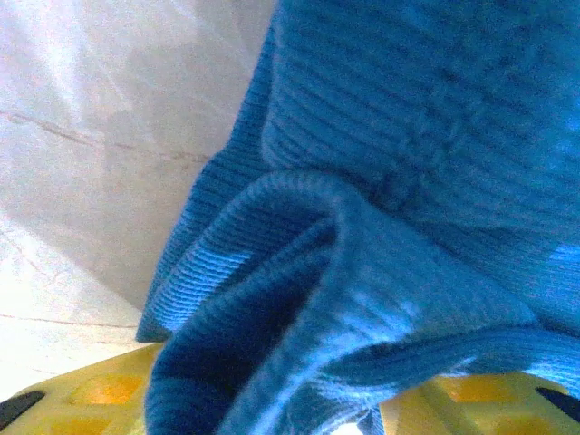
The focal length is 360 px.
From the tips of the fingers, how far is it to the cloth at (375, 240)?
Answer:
Around 5.3 cm.
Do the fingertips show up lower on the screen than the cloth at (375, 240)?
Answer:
Yes.
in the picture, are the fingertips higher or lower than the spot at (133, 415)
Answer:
Higher.
